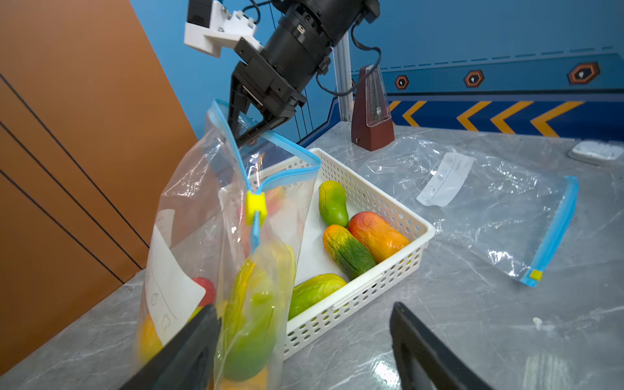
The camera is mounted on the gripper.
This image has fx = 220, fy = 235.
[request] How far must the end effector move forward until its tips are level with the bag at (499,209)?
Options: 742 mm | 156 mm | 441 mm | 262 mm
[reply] 262 mm
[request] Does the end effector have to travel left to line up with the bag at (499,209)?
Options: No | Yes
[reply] No
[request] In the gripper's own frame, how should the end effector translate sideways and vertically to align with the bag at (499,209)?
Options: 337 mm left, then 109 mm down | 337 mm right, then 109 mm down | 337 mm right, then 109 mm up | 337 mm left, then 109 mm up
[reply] 337 mm right, then 109 mm down
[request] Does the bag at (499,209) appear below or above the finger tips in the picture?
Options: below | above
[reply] above
